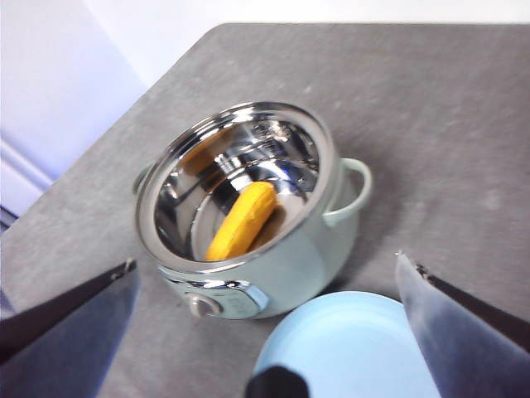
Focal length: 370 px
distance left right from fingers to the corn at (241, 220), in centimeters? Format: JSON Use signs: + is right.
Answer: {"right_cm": -3.4}
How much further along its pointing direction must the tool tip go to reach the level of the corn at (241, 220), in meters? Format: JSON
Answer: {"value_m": 0.277}
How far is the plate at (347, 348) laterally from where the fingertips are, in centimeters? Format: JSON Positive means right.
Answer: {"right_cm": 7.8}
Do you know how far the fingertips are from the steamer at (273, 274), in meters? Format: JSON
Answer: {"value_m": 0.228}
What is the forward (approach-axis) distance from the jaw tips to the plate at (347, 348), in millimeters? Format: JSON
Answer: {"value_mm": 186}
